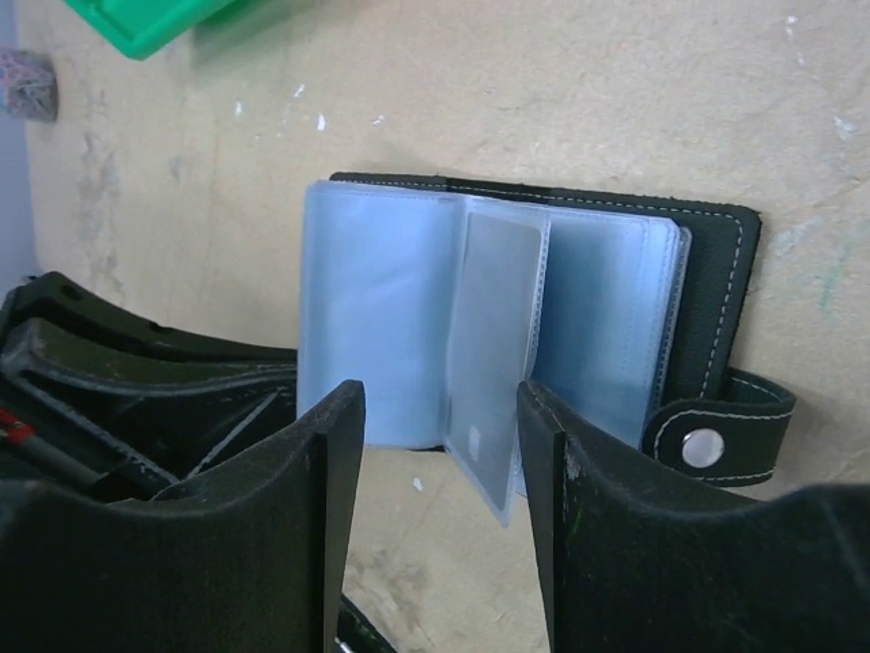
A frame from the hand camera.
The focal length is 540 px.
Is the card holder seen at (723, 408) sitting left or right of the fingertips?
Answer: Relative to the end effector, the card holder seen at (723, 408) falls on the right.
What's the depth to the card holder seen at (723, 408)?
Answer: In this image, the depth of the card holder seen at (723, 408) is roughly 0.125 m.
